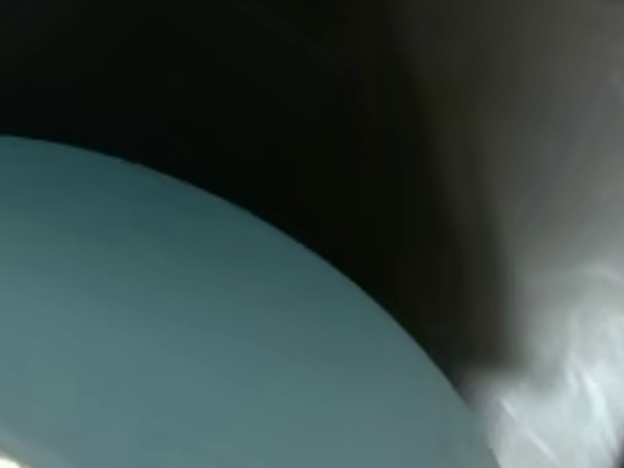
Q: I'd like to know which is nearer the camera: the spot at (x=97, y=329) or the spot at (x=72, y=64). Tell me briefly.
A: Closer: the spot at (x=97, y=329)
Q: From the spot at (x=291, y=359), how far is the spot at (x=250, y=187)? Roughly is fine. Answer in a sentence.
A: It comes to 3 cm.
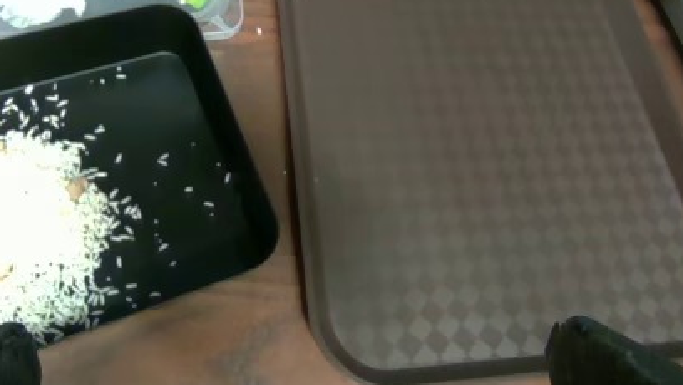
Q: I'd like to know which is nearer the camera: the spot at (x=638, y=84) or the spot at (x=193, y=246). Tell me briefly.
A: Closer: the spot at (x=193, y=246)
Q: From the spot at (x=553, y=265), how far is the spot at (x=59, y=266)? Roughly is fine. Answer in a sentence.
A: It comes to 31 cm.
